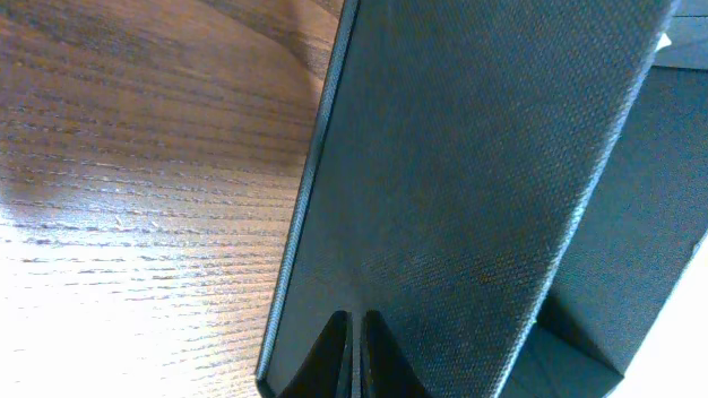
Q: So how far away from us is the point at (656,191) in this picture, in centimetres? Just the number.
A: 20.5
Q: Please estimate how far the point at (357,345) lies from the point at (622,302). (in centimetres) Just the number.
A: 19.5
Q: Estimate the camera's range to the point at (46,192). (in centimetres) Just the number.
A: 8.3
Q: If you measured straight from the point at (46,192) to the point at (398,231) with a ruler, what would you get, in centimetres? Just the number.
A: 8.3
Q: From where this photo was taken, how far away is the point at (357,345), in centimetres? Just the number.
A: 10.4
Q: Could you estimate how far the point at (398,231) is from the camera, in centimetres? Just the number.
A: 9.5
Q: Depth estimate for the point at (543,355), please. (in centimetres) Just the number.
A: 21.8
Q: Please compare the point at (622,302) and the point at (294,241) and say which is nearer to the camera.
A: point at (294,241)
